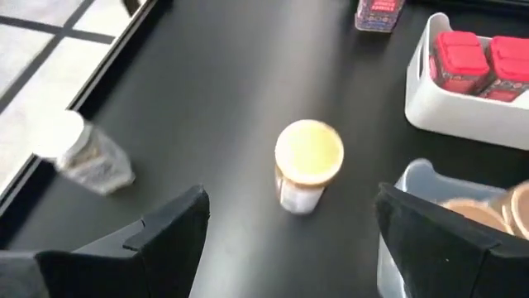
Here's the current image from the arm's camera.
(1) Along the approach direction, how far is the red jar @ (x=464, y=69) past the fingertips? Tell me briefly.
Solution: Roughly 22.2 cm ahead of the tips.
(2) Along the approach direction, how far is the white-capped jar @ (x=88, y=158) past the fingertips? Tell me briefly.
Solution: Roughly 15.1 cm ahead of the tips.
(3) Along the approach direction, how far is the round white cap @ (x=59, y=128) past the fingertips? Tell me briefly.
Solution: Roughly 14.7 cm ahead of the tips.
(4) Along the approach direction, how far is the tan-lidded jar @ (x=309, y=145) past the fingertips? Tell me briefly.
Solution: Roughly 12.1 cm ahead of the tips.
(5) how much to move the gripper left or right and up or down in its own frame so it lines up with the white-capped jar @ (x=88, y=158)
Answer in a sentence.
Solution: Go 19.0 cm left and 4.2 cm down.
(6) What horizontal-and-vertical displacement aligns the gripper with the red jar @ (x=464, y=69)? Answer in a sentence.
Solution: I'd say 21.5 cm right and 4.1 cm up.
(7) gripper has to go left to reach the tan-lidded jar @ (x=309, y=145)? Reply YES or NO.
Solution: NO
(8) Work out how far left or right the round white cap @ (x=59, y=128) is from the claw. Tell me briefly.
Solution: Probably 20.8 cm left.
